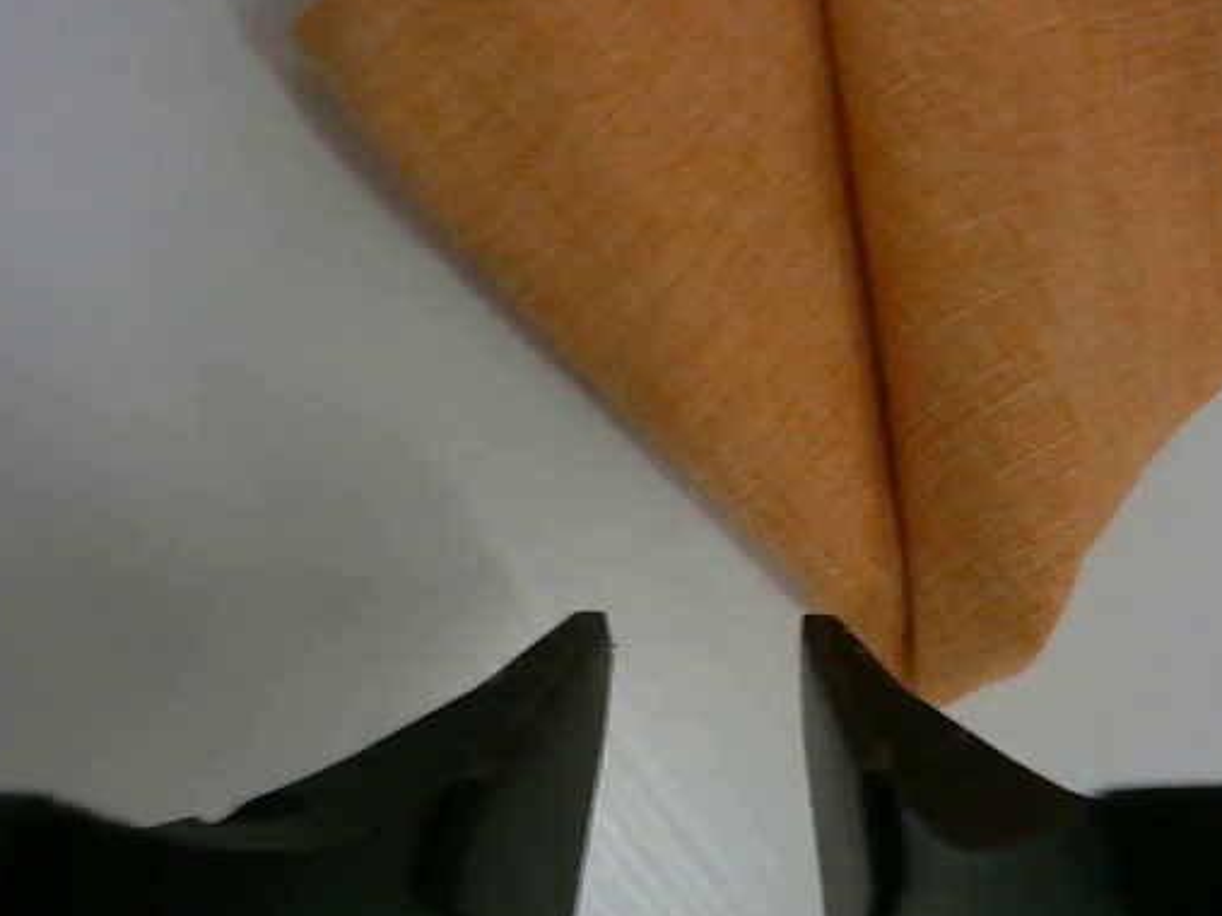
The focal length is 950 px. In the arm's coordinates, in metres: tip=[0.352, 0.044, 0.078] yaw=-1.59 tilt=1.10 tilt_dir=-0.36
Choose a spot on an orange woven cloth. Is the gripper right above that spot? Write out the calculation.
Orange woven cloth: pixel (878, 218)
Where the gripper would land: (550, 634)
Offset right in the picture ≈ 0.075 m
Offset up in the picture ≈ 0.104 m
Picture right, in the arm's axes = (cos(yaw), sin(yaw)) = (cos(-1.59), sin(-1.59)) = (-0.019, -1.000)
Picture up, in the arm's axes = (-sin(yaw), cos(yaw)) = (1.000, -0.019)
Move = offset right * picture right + offset up * picture up = 0.075 * (-0.019, -1.000) + 0.104 * (1.000, -0.019) = (0.103, -0.077) m
Target = tip + move = (0.352, 0.044) + (0.103, -0.077) = (0.455, -0.033) m
Length of the move = sqrt(0.103^2 + (-0.077)^2) = 0.129 m
Lined up (within 0.02 m)? 0.129 >= 0.02, so no
